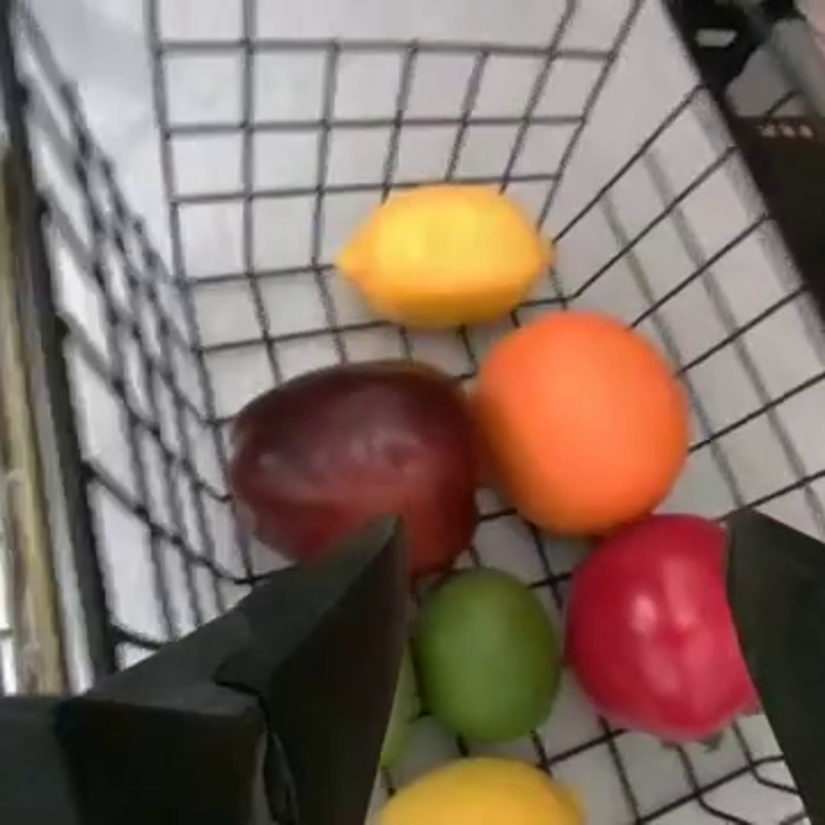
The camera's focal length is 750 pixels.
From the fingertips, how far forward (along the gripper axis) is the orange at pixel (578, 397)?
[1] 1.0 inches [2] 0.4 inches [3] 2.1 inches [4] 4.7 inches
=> 4
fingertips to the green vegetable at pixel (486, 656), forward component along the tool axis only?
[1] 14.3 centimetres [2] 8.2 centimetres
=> 2
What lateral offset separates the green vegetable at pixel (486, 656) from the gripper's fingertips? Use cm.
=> left 1.4 centimetres
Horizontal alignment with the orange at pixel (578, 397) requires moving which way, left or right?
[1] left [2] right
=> 2
